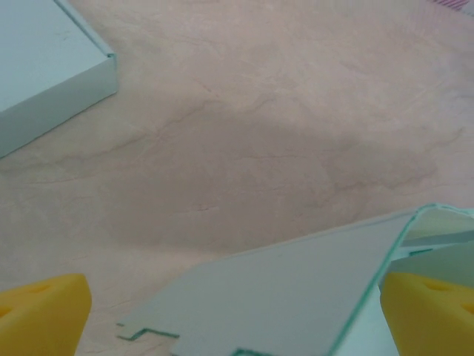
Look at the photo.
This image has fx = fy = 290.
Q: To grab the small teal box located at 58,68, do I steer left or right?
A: left
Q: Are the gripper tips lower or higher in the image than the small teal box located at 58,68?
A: lower
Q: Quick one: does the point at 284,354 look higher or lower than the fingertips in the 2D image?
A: lower
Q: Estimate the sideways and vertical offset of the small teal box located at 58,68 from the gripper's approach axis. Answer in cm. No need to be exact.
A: left: 11; up: 5
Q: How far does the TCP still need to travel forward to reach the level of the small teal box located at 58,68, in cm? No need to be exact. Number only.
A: 13
